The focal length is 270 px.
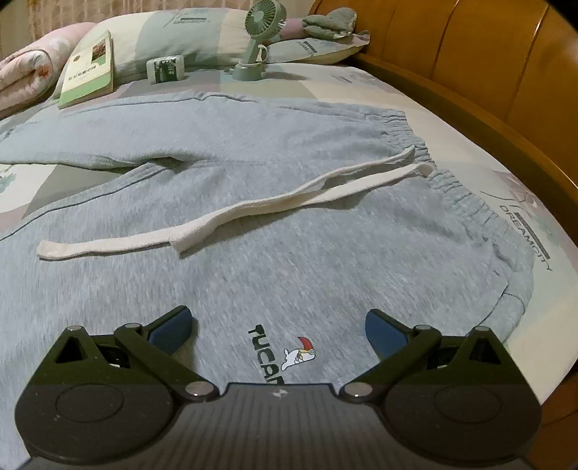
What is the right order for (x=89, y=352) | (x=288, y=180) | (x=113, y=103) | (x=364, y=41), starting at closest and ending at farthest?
(x=89, y=352) → (x=288, y=180) → (x=113, y=103) → (x=364, y=41)

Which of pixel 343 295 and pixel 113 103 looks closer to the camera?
pixel 343 295

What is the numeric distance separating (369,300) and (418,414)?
11.5 cm

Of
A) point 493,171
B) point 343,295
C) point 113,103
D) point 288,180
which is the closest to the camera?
point 343,295

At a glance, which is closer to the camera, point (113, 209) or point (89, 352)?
point (89, 352)

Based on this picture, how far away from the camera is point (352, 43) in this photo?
0.735 meters

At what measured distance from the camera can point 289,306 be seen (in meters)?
0.151

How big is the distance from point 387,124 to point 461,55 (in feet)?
1.282

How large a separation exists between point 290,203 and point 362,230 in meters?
0.058

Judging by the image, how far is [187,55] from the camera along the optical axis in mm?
544

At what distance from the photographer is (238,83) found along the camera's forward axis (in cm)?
49.0

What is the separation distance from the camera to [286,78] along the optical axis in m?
0.545

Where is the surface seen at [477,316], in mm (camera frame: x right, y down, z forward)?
(129, 44, 139)

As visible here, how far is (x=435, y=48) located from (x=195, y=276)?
0.763 m

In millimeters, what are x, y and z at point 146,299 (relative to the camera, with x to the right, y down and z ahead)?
(-81, 30, 147)

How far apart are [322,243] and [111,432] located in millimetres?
166

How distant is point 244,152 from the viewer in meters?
0.256

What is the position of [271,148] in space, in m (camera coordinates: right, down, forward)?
(-0.011, -0.104, 0.266)

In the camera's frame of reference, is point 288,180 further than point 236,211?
Yes

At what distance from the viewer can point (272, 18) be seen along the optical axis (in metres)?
0.414

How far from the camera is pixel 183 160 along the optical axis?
235 millimetres

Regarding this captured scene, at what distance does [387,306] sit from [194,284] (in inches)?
4.62

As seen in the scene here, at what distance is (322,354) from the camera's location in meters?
0.132
